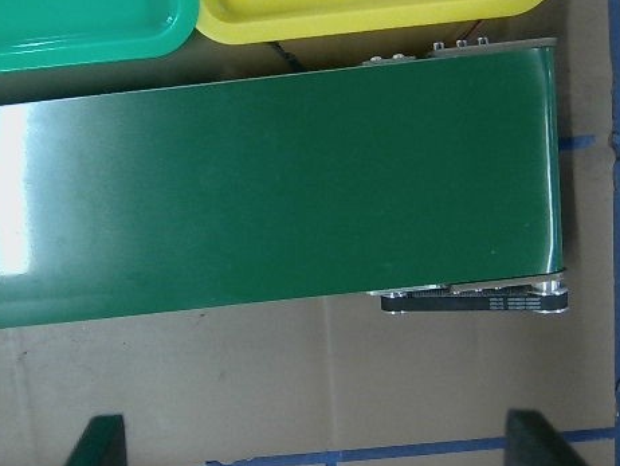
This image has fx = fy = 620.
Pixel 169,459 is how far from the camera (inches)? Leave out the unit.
20.5
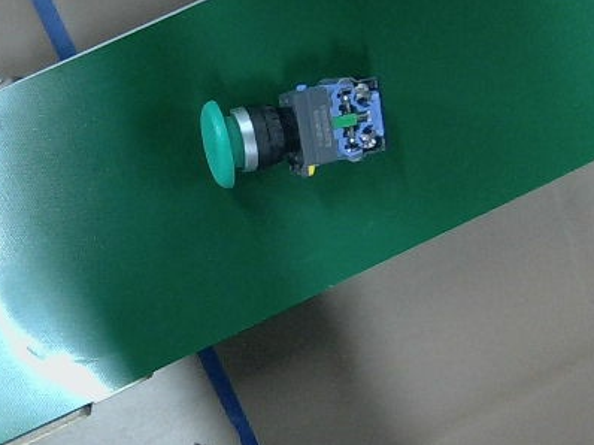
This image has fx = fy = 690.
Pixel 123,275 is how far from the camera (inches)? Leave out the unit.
12.6
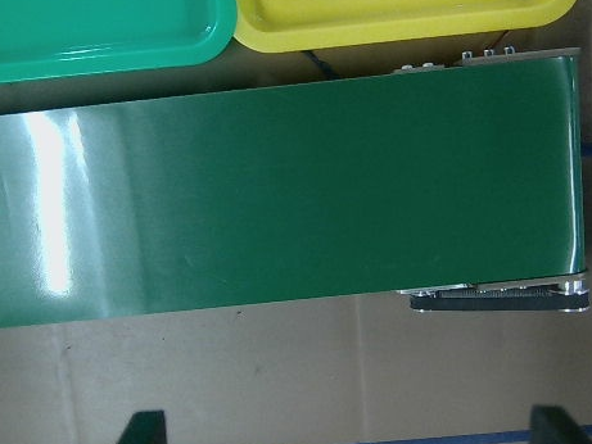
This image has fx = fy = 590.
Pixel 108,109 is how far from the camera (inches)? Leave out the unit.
15.8
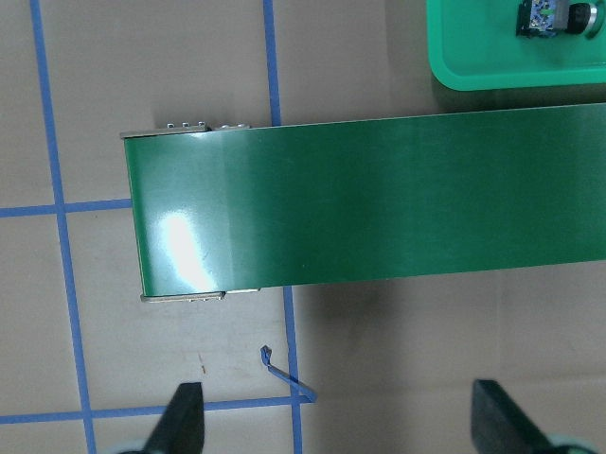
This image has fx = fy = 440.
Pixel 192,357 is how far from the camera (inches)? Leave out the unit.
19.6
